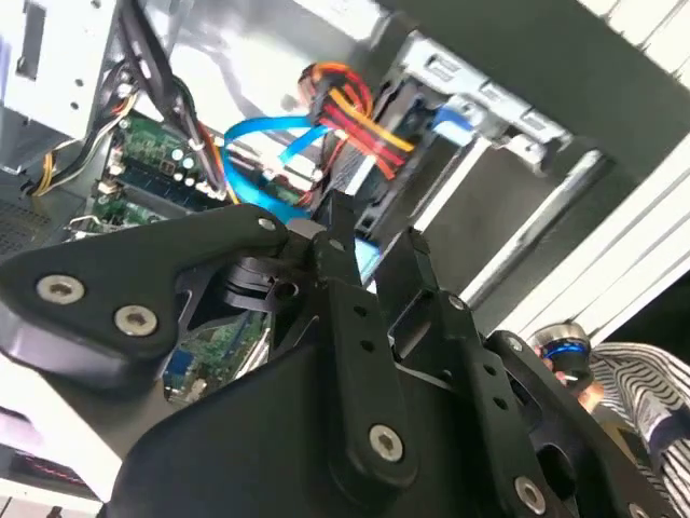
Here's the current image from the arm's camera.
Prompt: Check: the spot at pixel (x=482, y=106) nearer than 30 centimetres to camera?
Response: Yes

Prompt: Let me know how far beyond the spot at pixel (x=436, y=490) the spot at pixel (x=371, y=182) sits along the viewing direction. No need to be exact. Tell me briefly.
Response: 14 centimetres more distance.

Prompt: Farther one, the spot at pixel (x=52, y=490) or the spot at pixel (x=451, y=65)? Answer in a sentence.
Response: The spot at pixel (x=52, y=490), it's more distant.

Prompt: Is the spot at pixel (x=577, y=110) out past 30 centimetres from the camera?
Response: No

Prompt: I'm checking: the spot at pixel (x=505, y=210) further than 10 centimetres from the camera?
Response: Yes

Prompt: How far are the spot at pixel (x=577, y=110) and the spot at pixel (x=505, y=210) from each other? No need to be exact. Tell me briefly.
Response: About 8 centimetres.

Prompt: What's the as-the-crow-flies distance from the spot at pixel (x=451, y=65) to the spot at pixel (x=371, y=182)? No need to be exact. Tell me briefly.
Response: Roughly 7 centimetres in a straight line.

